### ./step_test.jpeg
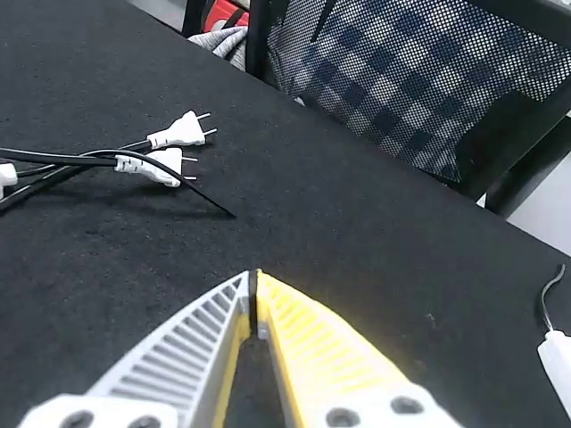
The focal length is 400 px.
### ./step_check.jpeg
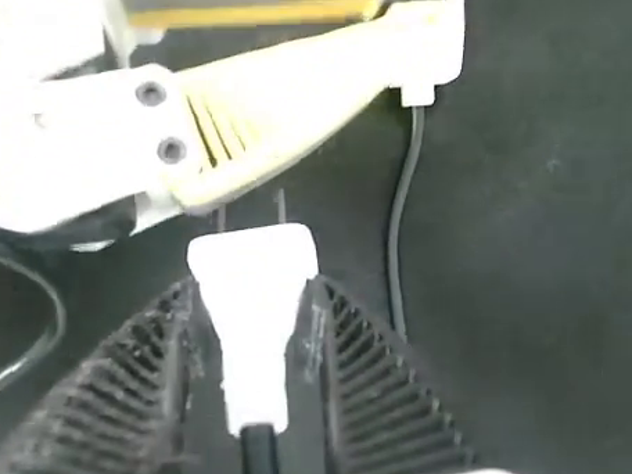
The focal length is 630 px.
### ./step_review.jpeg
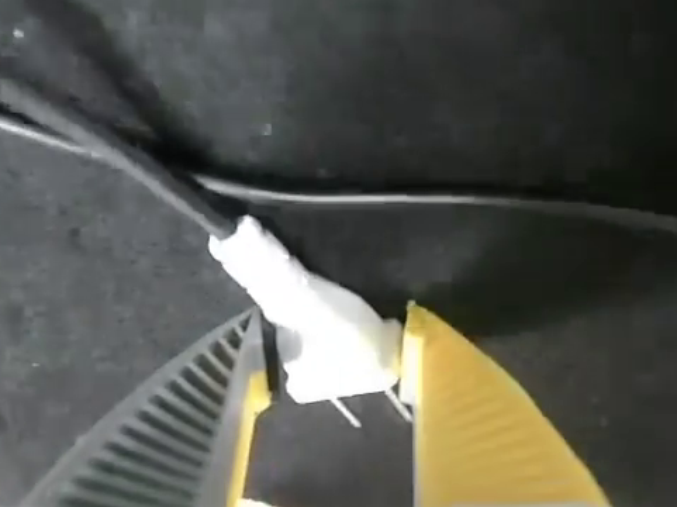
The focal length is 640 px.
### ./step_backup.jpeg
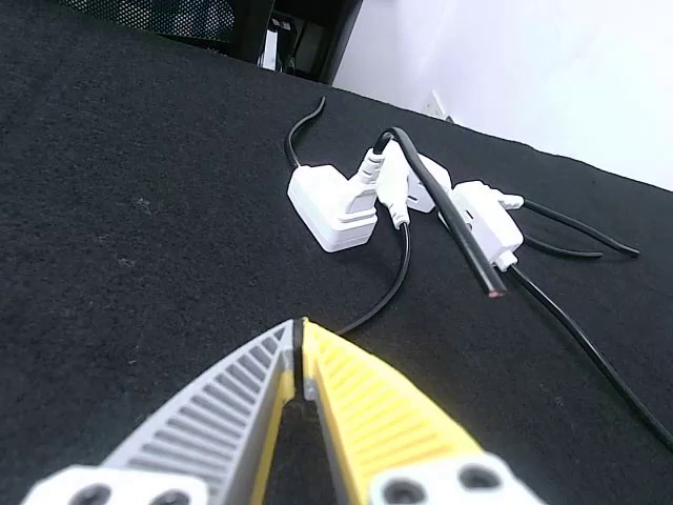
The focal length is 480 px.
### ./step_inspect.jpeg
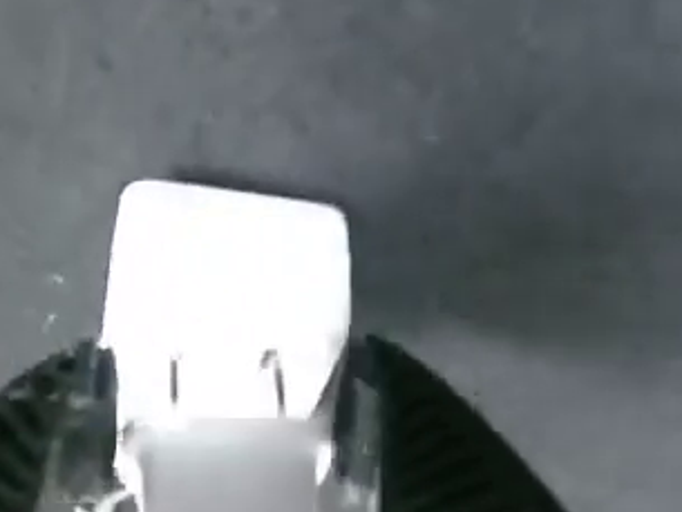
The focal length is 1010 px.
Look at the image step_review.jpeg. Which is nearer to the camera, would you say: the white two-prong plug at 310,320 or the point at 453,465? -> I'd say the point at 453,465.
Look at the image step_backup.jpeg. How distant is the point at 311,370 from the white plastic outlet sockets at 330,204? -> roughly 130 mm
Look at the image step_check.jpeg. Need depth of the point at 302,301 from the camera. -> Close to 126 mm.
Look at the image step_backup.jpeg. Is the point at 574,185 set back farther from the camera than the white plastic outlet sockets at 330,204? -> Yes.
